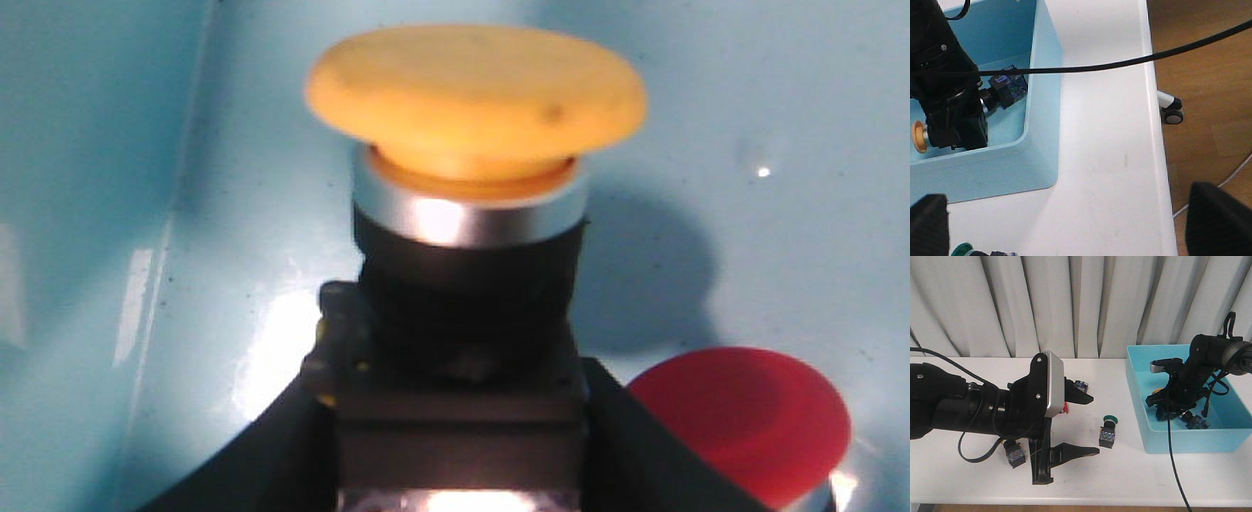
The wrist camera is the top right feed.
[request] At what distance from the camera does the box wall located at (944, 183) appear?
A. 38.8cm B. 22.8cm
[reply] A
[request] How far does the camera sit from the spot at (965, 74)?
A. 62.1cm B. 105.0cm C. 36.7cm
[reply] C
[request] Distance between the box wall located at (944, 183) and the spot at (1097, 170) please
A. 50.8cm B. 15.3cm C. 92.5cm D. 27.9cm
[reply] B
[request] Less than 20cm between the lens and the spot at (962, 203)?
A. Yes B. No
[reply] B
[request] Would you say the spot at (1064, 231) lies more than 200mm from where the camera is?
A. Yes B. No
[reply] A
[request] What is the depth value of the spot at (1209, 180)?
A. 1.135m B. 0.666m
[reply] A
